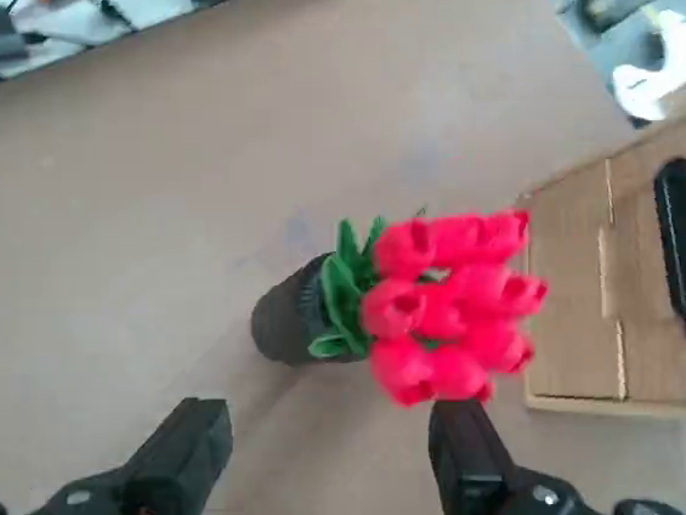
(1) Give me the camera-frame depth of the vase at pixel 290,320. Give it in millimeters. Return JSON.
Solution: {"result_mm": 406}
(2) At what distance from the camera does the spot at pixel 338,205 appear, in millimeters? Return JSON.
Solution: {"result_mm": 625}
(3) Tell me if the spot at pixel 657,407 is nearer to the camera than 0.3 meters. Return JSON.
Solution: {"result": false}
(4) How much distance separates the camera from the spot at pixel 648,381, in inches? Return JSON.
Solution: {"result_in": 19.4}
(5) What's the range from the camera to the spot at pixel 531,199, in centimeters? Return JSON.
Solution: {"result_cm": 72.6}
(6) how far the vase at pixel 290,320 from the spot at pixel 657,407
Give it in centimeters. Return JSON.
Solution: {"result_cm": 39.7}
